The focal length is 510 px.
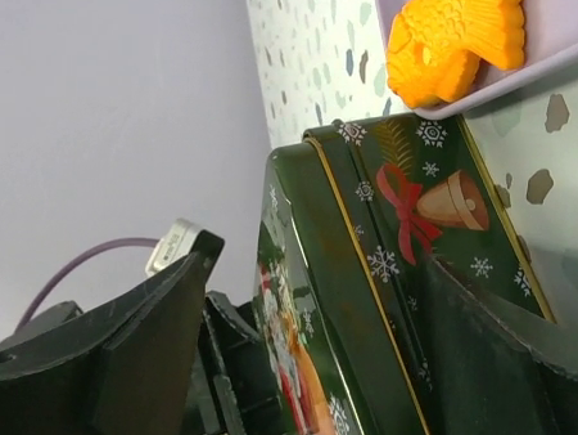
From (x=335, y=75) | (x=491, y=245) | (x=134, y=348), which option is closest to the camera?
(x=134, y=348)

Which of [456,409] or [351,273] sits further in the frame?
[351,273]

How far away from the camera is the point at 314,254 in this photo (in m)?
0.145

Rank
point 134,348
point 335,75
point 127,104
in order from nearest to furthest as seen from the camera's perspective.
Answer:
point 134,348
point 335,75
point 127,104

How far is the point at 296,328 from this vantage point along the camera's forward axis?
6.85 inches

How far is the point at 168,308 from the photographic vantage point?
0.370 feet

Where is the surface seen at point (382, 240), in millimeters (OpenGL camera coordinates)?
(27, -7, -148)

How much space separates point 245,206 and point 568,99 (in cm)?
56.6

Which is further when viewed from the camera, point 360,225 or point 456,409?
point 360,225

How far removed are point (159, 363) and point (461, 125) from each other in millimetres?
124

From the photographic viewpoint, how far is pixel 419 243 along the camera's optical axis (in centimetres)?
14.9

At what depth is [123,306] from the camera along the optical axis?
10.3cm

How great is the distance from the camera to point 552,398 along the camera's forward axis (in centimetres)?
6.3

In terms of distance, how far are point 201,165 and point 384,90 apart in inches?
17.58

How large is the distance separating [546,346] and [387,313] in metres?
0.061

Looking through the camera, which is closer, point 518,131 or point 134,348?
point 134,348

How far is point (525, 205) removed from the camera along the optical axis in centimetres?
15.0

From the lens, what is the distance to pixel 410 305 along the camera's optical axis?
0.139 m

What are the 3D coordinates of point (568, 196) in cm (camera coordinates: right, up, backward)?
(7.5, 0.6, -13.1)

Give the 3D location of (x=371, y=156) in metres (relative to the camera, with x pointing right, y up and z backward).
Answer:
(0.026, 0.019, -0.160)

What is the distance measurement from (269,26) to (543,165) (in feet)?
1.321

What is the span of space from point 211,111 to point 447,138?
52.0 centimetres

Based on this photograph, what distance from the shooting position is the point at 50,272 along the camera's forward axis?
638 millimetres
